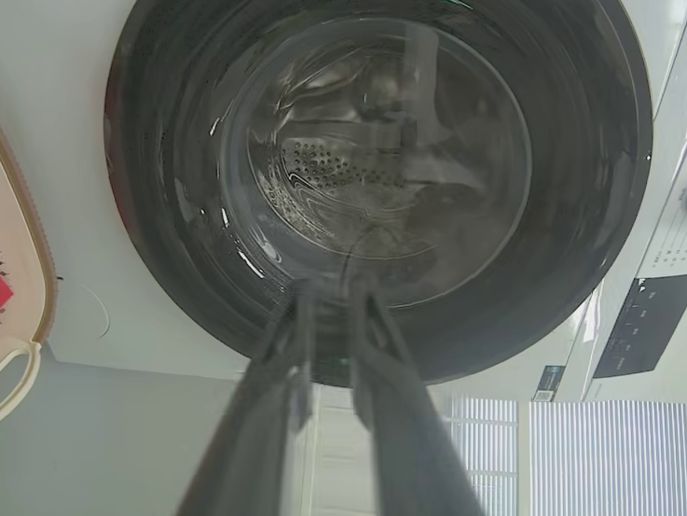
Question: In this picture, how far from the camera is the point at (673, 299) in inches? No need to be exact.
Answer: about 20 in

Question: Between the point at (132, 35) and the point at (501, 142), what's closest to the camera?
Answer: the point at (132, 35)

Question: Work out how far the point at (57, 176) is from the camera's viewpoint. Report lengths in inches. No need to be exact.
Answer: about 19 in

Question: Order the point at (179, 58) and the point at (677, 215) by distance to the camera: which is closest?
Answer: the point at (179, 58)

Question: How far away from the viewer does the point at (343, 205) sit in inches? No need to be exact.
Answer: about 21 in

